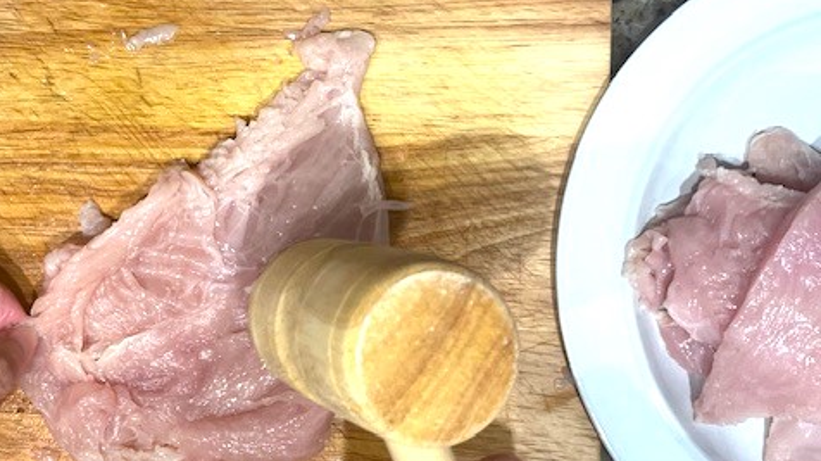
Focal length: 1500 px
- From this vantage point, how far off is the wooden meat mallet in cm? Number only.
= 52.7
